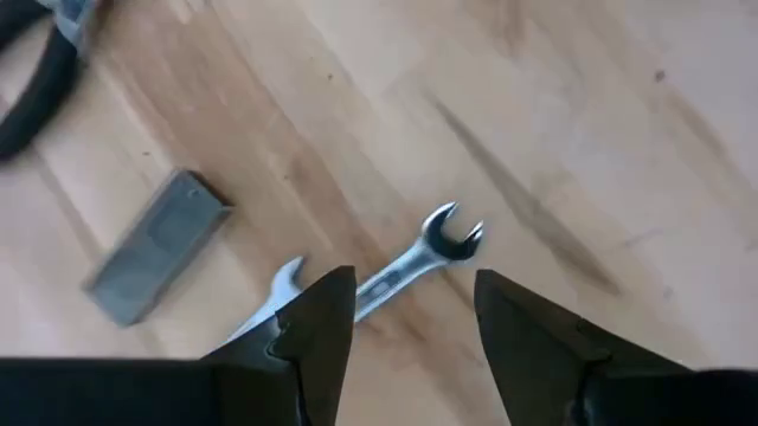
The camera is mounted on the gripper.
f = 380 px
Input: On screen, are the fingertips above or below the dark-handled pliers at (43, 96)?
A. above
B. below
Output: B
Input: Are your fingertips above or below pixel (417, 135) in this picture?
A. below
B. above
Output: A
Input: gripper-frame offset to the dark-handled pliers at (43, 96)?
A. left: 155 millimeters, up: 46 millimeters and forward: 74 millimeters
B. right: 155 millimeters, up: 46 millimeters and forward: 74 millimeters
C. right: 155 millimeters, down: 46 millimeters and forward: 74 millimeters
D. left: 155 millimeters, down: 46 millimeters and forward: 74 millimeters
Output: A
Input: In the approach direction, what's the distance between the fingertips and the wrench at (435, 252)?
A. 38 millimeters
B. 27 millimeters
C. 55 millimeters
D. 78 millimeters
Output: A
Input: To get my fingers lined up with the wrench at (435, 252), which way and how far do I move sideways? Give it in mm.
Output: Right: 11 millimeters
